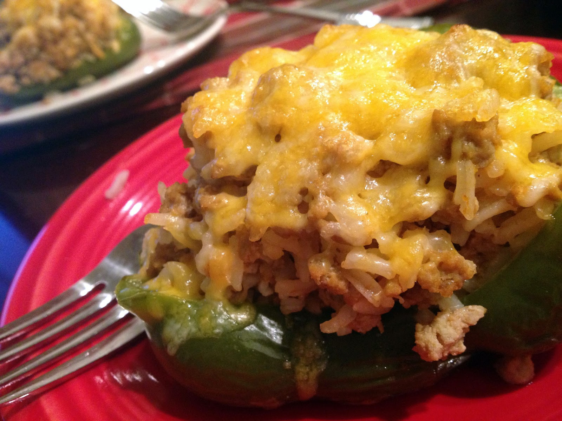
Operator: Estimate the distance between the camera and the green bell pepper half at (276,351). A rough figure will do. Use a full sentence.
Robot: The camera is separated from the green bell pepper half at (276,351) by 15cm.
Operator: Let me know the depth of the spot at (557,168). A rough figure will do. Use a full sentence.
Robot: In this image, the depth of the spot at (557,168) is roughly 13cm.
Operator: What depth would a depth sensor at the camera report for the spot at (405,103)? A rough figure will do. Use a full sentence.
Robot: The distance between the lens and the spot at (405,103) is 13cm.
